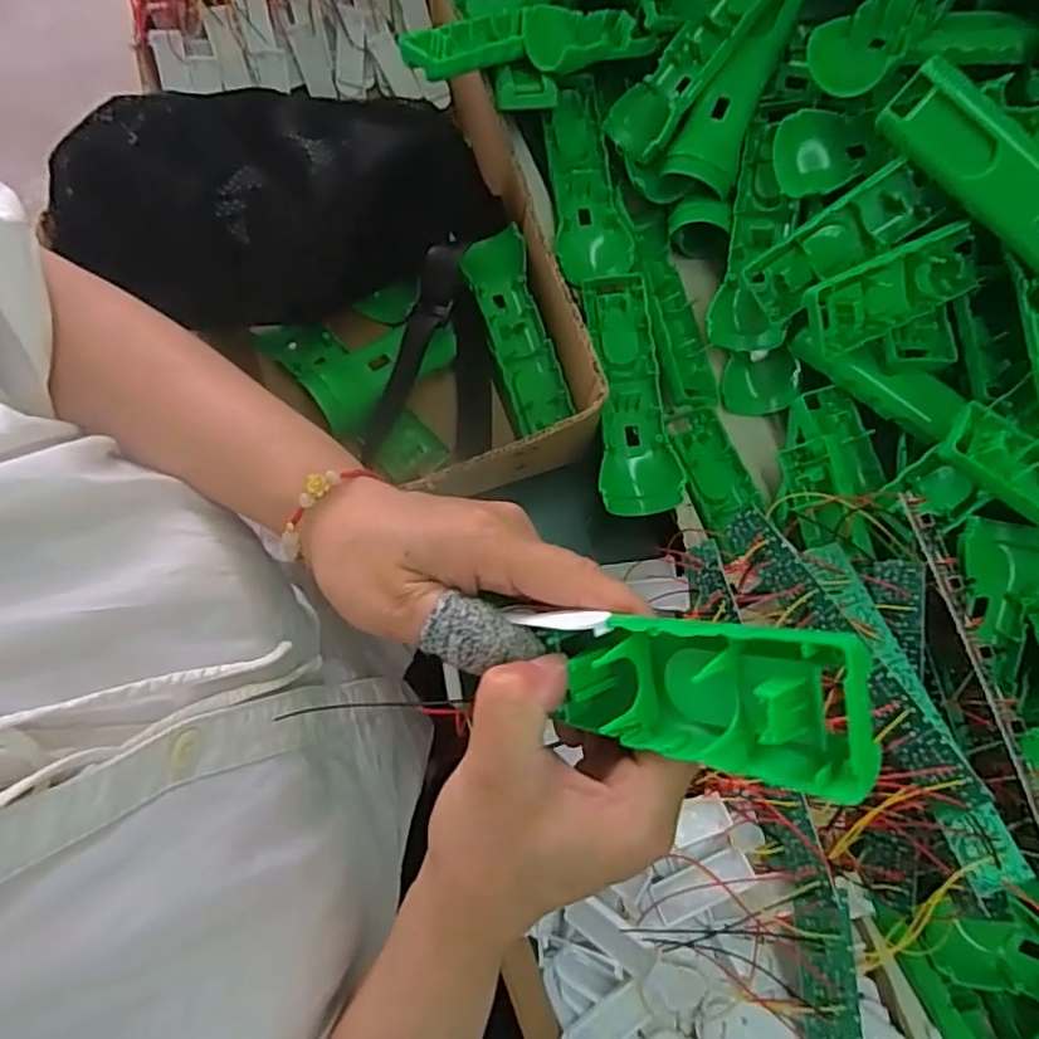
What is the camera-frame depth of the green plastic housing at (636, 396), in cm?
47.6
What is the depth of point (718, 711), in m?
0.197
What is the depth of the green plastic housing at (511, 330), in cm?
49.5
